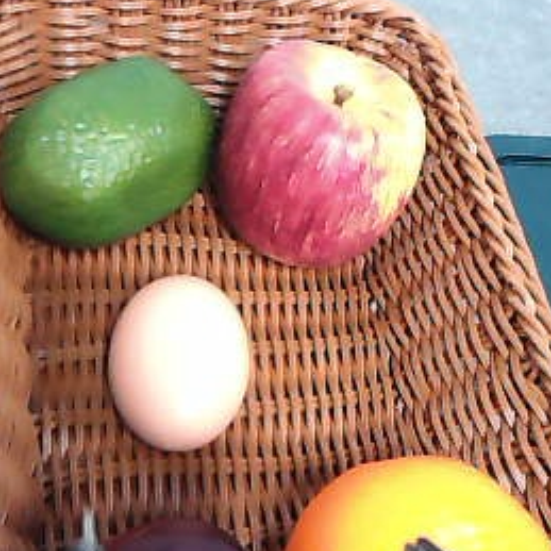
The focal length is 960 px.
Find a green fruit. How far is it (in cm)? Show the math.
Pixel: (105, 154)
Opposite edges: (4, 201), (206, 106)
Apparent size = sqrt((206 - 4)^2 + (201 - 106)^2) = 223 px
Actual size: about 7.5 cm
Depth = focal length * actual size / apparent size = 960 * 7.5 / 223 = 32.3 cm
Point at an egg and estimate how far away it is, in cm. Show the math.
Pixel: (181, 345)
Opposite edges: (179, 277), (179, 449)
Apparent size = 449 - 277 = 172 px
Actual size: about 5.4 cm
Depth = focal length * actual size / apparent size = 960 * 5.4 / 172 = 30.1 cm
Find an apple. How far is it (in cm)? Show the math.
Pixel: (324, 132)
Opposite edges: (267, 254), (365, 58)
Apparent size = sqrt((365 - 267)^2 + (254 - 58)^2) = 219 px
Actual size: about 7.5 cm
Depth = focal length * actual size / apparent size = 960 * 7.5 / 219 = 32.9 cm
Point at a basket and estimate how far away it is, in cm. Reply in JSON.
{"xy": [418, 349], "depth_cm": 34.6}
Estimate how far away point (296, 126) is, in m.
0.310
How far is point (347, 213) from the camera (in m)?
0.323
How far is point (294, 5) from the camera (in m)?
0.364
